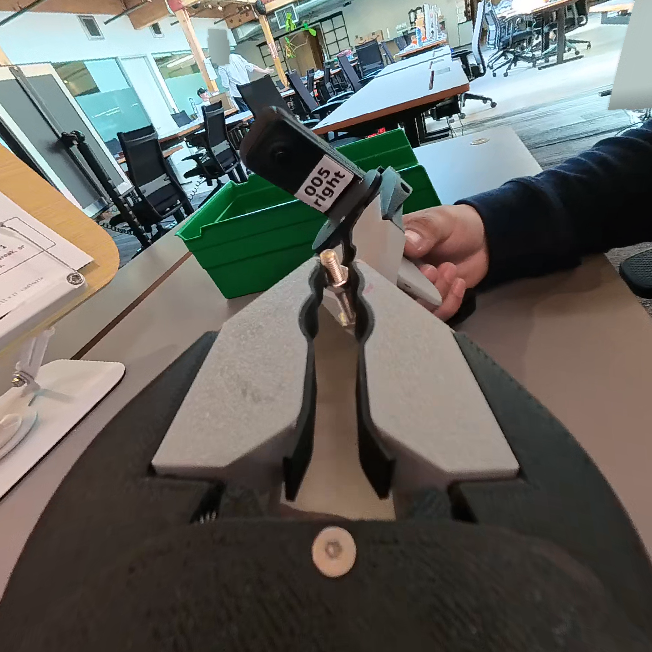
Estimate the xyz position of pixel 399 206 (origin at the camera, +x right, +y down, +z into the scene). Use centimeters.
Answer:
(4.2, -6.9, 19.9)

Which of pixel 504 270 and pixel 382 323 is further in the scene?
pixel 504 270

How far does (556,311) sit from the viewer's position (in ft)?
0.914

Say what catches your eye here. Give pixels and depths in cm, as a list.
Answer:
- grey table (563, 403): 22.2 cm
- wooden stand (95, 235): 37.9 cm

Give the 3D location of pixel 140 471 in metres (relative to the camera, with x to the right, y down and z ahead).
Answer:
(-0.032, 0.024, 0.067)

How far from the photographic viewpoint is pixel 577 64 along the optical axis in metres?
4.259

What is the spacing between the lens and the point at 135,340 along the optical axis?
0.466 metres

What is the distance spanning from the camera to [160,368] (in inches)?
15.61

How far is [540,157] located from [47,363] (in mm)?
2983

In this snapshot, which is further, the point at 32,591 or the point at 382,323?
the point at 382,323

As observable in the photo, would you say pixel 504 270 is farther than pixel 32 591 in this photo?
Yes

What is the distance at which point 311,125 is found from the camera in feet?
6.729

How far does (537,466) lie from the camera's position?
0.214 feet

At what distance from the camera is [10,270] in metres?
0.312

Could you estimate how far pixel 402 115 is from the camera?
1.695 meters

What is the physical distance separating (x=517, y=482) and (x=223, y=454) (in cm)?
5.1

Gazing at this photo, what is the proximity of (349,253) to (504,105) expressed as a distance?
480.0 cm

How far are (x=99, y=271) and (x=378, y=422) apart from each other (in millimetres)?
380
